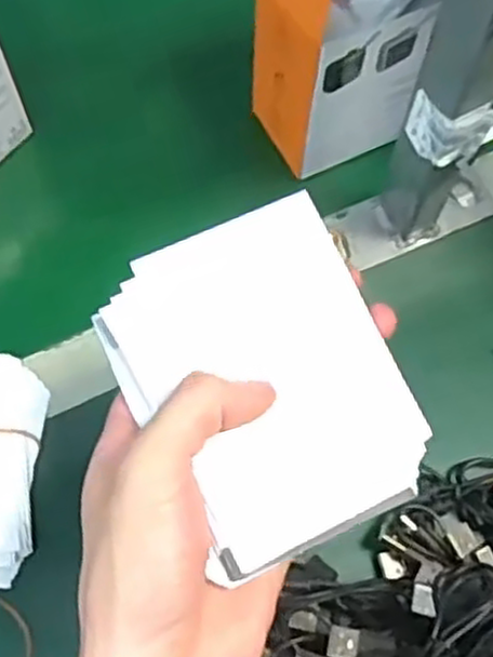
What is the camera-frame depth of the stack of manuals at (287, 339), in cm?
28.1
